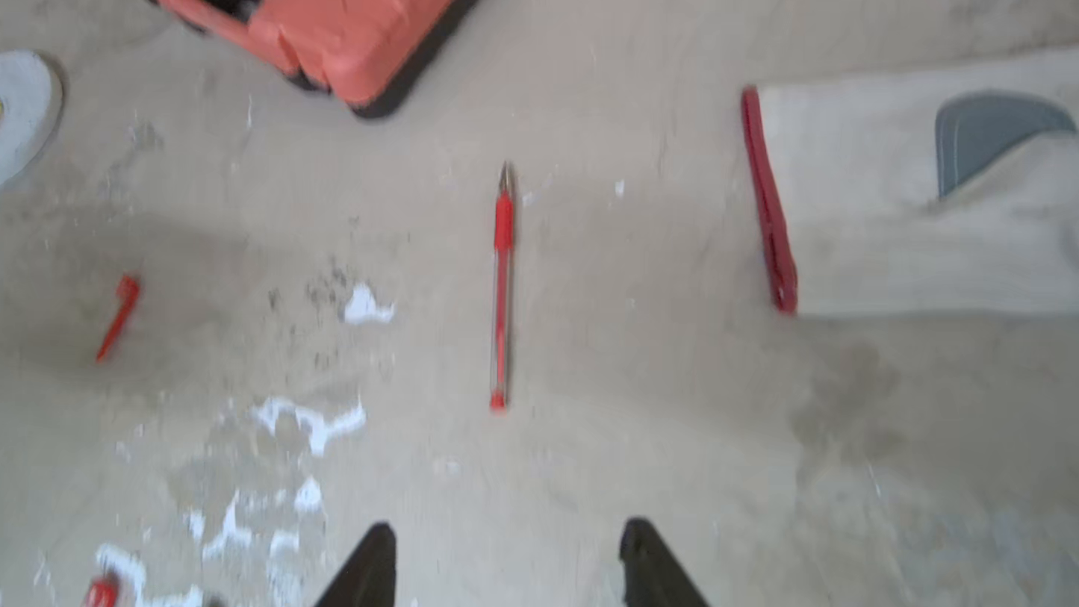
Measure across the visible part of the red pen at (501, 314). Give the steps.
True size ≈ 13.7 cm
Opposite edges: (499, 410), (505, 163)
Size in the image = √((505 - 499)² + (410 - 163)²) = 247 px
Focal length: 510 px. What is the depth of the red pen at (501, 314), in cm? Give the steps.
Distance from the camera = focal length · true size / size in the image = 510 · 13.7 / 247 = 28.3 cm
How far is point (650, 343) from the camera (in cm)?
26.3
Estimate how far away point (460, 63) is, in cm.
34.8
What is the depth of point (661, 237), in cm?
28.1
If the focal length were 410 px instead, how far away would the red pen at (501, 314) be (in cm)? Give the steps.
Distance from the camera = focal length · true size / size in the image = 410 · 13.7 / 247 = 22.7 cm
